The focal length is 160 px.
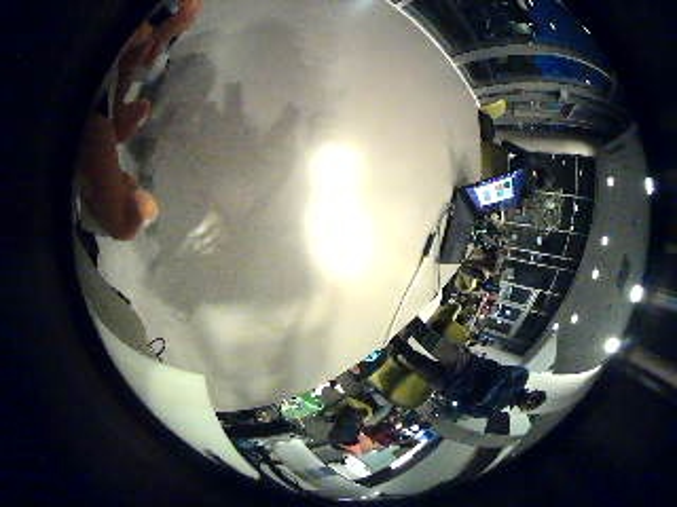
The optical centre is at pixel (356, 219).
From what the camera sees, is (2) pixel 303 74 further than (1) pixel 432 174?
No

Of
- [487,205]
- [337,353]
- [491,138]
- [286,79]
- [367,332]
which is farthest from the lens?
[491,138]

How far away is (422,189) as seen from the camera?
347 millimetres

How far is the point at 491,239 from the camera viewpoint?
1.225m

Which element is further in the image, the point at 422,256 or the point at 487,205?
the point at 487,205

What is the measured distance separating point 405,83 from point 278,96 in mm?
271

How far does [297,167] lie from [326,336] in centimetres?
27.2

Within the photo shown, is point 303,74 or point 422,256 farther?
point 422,256

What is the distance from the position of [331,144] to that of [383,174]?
10.6 cm

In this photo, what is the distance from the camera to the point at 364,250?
255 millimetres

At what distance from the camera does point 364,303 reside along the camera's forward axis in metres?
0.271

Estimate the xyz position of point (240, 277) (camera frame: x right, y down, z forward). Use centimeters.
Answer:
(-13.1, 7.3, 14.0)

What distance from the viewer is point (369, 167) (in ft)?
0.786

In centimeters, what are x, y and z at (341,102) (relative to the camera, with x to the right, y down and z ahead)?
(-2.3, -15.2, 19.3)

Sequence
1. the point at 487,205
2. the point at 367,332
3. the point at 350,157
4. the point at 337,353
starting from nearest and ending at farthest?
1. the point at 350,157
2. the point at 337,353
3. the point at 367,332
4. the point at 487,205

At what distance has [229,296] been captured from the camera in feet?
0.431

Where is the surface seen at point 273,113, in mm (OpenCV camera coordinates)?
(-93, -109, 143)

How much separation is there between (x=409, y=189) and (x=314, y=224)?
21.0 centimetres

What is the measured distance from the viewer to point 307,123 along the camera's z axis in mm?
170

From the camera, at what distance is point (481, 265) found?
1.208 meters

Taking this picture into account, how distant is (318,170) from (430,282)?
47.5 centimetres

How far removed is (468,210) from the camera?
1.920 feet

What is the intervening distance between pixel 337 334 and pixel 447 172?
50.0 cm
